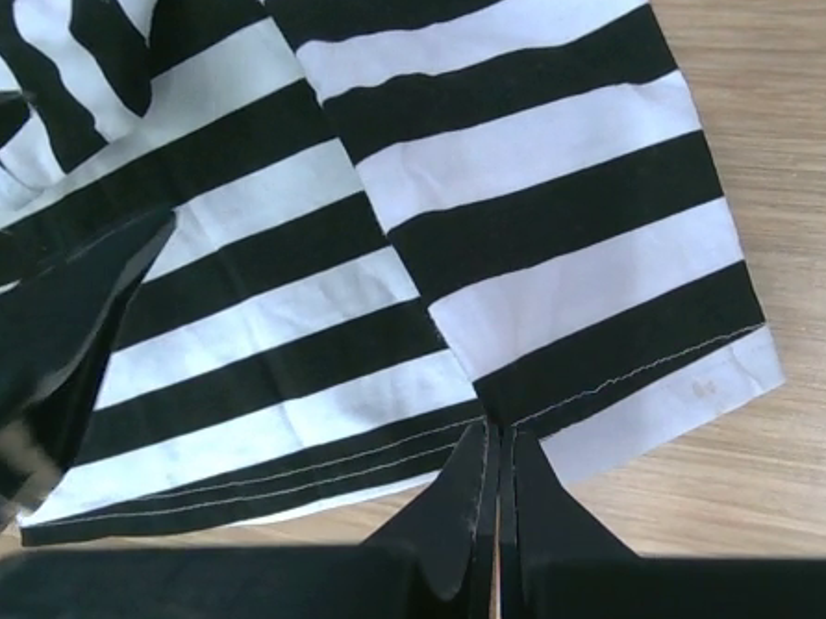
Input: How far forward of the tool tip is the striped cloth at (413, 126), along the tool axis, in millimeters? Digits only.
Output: 99
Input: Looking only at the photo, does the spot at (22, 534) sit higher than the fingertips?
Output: no
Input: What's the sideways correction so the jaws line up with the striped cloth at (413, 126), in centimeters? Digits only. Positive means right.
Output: -2.6
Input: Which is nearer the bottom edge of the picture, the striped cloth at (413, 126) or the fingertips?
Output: the fingertips
